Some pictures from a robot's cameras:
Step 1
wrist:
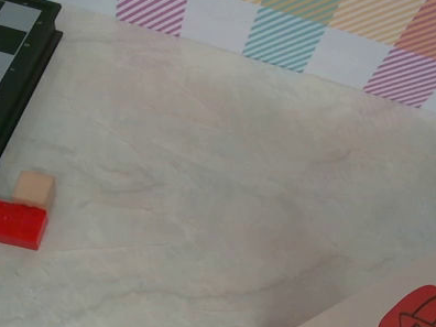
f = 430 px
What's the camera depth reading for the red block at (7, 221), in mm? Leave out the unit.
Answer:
372
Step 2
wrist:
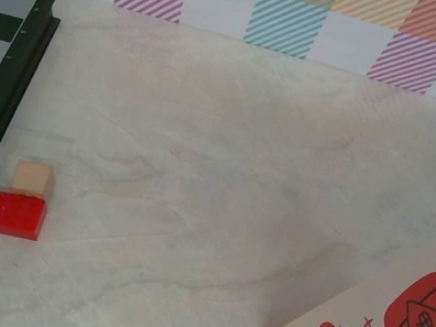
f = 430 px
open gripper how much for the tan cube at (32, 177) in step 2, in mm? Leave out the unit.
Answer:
33
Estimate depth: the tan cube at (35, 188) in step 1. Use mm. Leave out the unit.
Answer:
383
